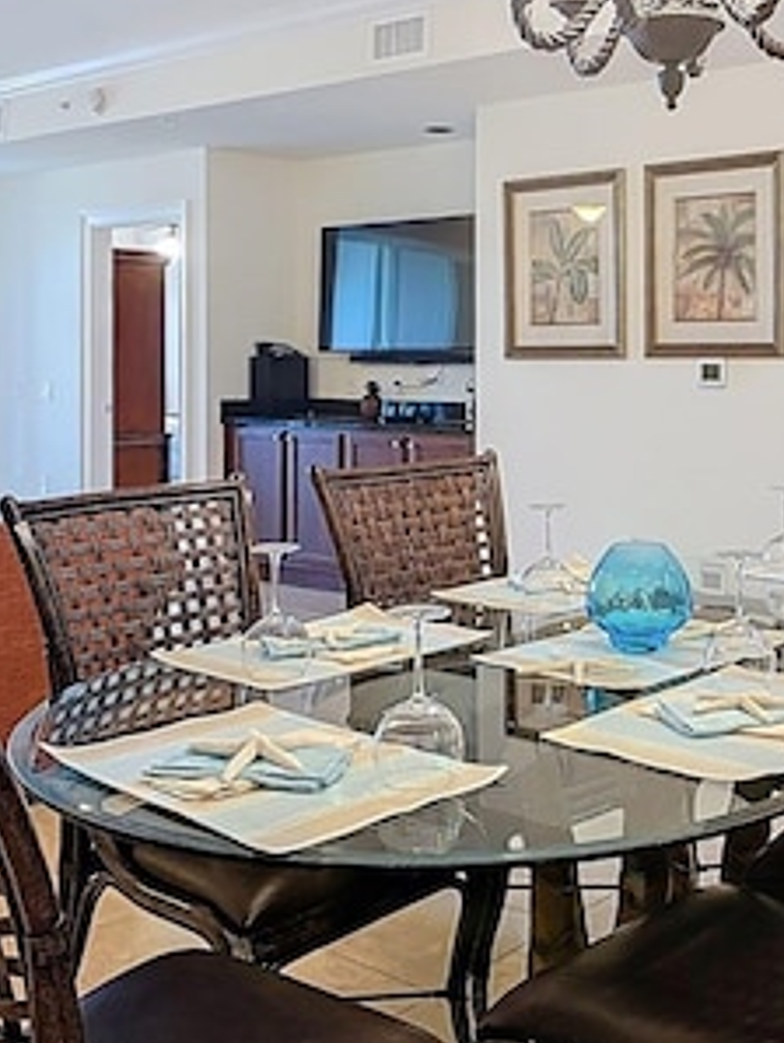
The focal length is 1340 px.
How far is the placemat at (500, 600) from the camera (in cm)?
286.1
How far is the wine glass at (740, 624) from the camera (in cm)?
241.8
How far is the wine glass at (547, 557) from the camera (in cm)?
298.0
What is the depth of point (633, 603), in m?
2.355
